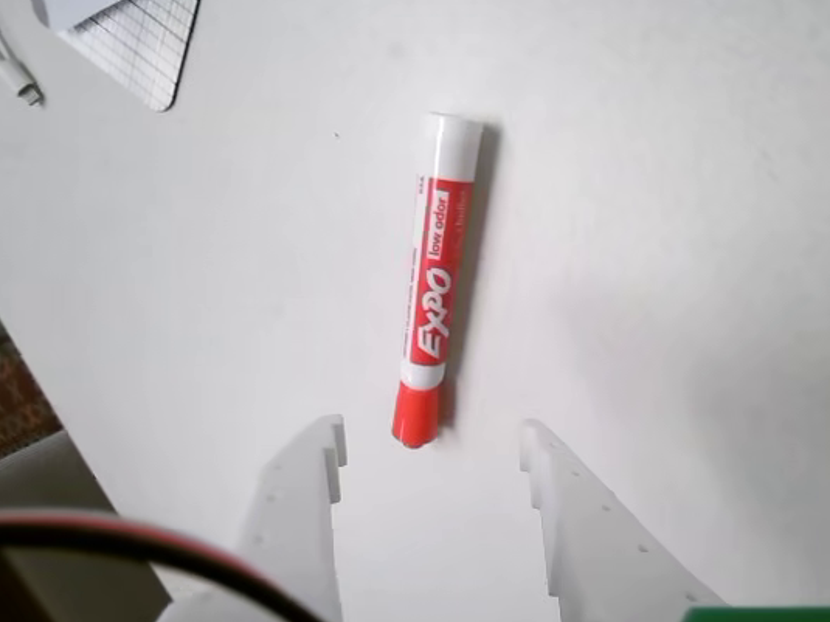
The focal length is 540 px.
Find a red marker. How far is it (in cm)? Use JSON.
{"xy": [447, 176], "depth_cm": 17.0}
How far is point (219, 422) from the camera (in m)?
0.28
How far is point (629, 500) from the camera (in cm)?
20.8
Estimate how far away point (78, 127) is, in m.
0.24
